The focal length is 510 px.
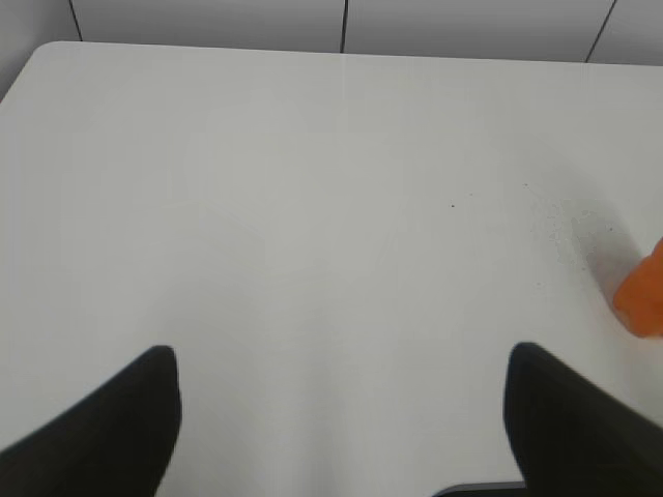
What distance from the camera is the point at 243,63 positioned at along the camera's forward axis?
67.4 centimetres

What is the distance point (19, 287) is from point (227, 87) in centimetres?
33.6

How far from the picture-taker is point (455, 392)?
37.2cm

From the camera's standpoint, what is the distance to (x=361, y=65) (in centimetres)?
69.1

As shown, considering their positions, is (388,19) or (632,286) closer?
(632,286)

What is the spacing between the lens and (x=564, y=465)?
9.3 cm

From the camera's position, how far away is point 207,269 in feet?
1.431

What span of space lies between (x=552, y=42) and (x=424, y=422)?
0.656 meters

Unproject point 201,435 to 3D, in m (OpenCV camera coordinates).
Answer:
(-0.086, 0.136, 0.341)

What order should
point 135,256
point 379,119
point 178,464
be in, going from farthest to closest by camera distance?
1. point 379,119
2. point 135,256
3. point 178,464

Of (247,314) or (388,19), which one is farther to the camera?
(388,19)

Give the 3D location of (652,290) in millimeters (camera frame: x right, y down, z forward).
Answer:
(244, 45, 392)

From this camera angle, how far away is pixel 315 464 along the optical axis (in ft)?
1.092

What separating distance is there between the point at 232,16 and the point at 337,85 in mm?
212

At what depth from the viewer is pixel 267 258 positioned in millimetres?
449

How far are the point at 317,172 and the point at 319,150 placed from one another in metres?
0.037

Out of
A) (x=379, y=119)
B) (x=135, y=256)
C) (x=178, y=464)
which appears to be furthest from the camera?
(x=379, y=119)

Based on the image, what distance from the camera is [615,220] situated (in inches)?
20.04

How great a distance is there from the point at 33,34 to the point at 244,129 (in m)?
0.338

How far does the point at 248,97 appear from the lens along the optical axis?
62.1 centimetres

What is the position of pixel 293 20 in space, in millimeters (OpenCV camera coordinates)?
(-55, -307, 743)

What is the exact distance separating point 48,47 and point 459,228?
22.72 inches
